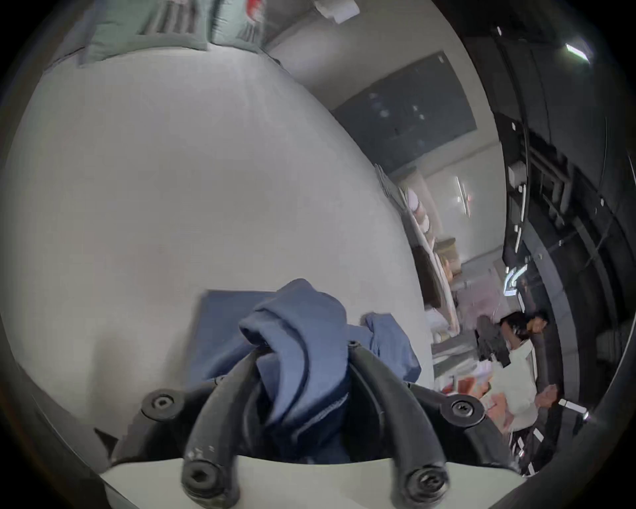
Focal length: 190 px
Query: what's the real distance pixel (453, 349) to pixel (431, 230)
Measure in m.
Result: 2.45
Query: Am I right that pixel (453, 349) is closer to the camera than pixel (362, 182), or not? (yes/no)
Result: No.
Query: Let me know the depth of pixel (404, 118). Measure in m.
Result: 2.12
Query: What's the camera depth reading for pixel (431, 230) in m?
Result: 3.20
Query: What's the camera-distance offset of pixel (426, 297) beyond pixel (298, 113) in m?
Result: 1.12
Query: how far away is pixel (362, 182) from pixel (298, 113)
Measure in m.
Result: 0.42
